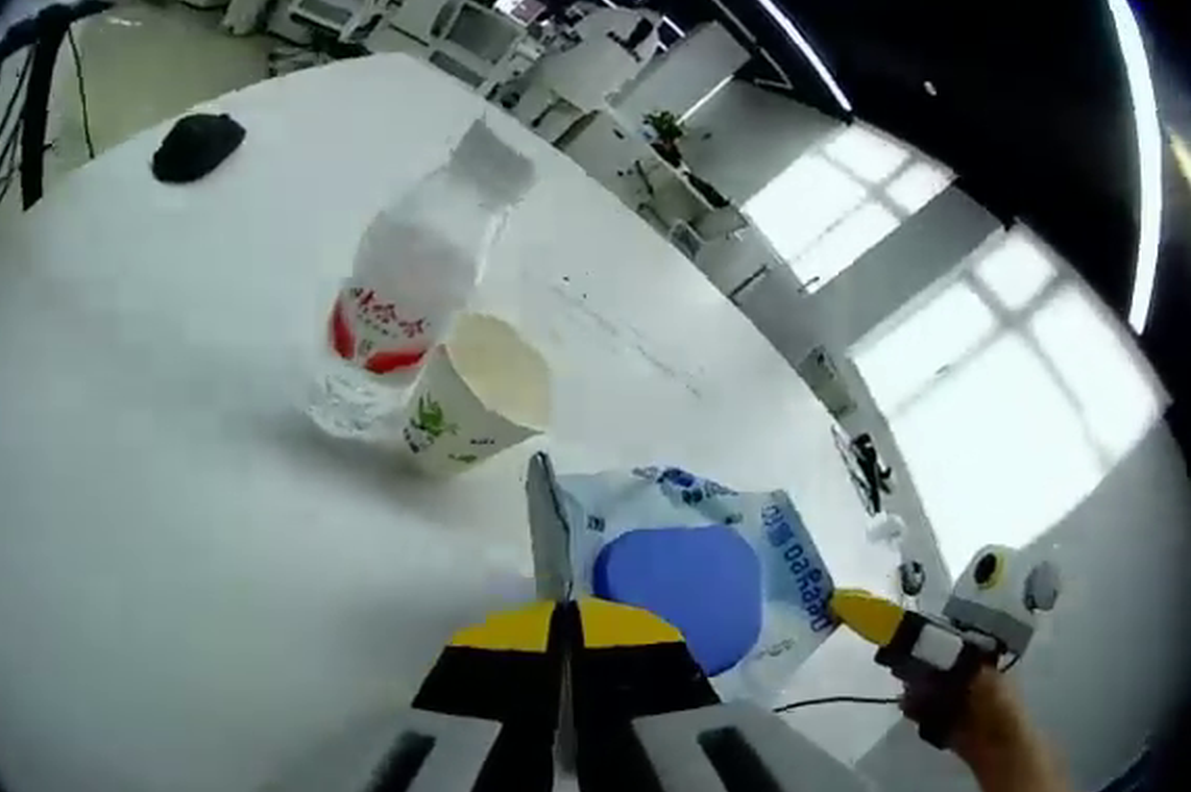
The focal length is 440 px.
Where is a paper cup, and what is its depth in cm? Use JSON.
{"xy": [480, 394], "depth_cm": 20.8}
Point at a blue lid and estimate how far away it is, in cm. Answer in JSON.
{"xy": [689, 576], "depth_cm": 16.9}
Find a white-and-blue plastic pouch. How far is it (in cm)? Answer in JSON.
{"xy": [605, 505], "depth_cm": 18.6}
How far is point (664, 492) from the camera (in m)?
0.21
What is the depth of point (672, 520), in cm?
20.6
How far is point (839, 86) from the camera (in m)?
3.01
